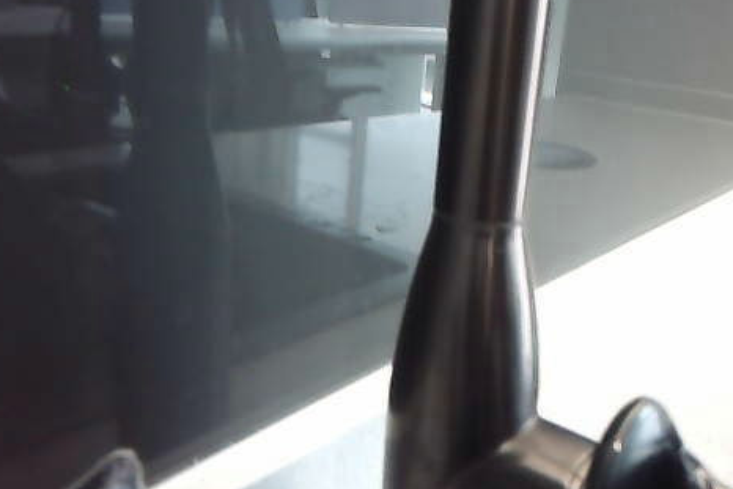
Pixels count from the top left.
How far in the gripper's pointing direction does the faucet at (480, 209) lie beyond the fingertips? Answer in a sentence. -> It's 8.7 cm.
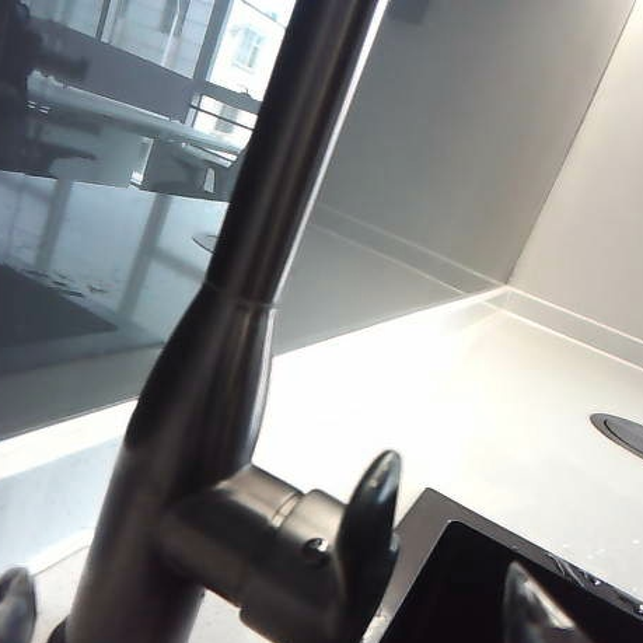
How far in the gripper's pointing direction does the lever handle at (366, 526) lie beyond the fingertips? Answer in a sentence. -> It's 2.2 cm.
